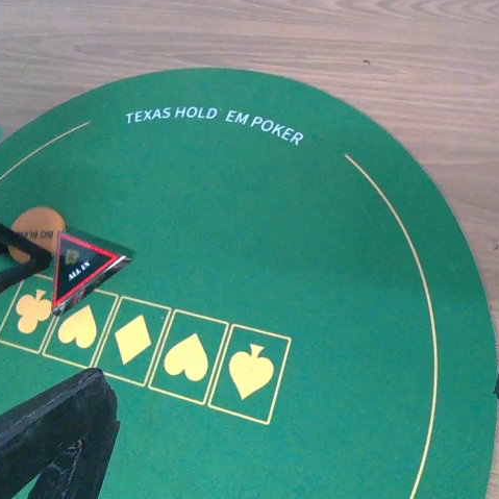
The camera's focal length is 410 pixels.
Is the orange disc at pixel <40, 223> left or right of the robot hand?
left

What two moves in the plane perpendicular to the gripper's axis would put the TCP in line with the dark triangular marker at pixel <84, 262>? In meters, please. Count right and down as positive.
-0.166, 0.071

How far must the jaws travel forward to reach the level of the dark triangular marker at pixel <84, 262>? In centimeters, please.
19.8

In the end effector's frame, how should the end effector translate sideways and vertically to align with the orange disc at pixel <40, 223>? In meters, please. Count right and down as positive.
-0.220, 0.056

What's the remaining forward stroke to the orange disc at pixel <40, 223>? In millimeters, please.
238

